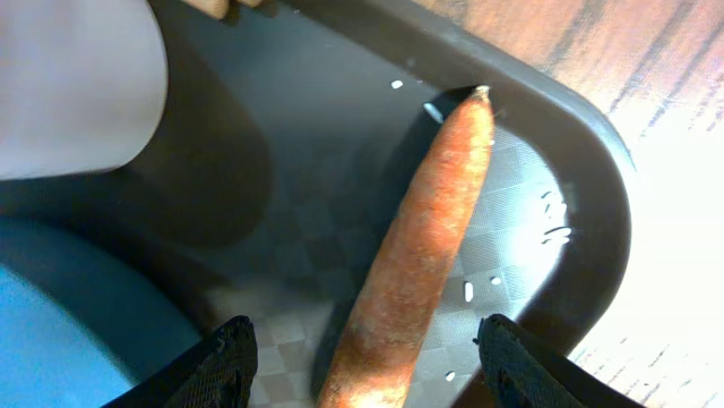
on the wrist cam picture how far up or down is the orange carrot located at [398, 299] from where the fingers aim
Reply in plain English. In the tool frame, the up-or-down offset from the tool line to the orange carrot located at [398, 299] is 3 millimetres up.
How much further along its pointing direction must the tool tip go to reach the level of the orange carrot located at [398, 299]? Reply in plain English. Depth-wise, along the approach, the orange carrot located at [398, 299] lies in front of the fingers by 10 millimetres.
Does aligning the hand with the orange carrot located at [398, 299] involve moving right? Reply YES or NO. YES.
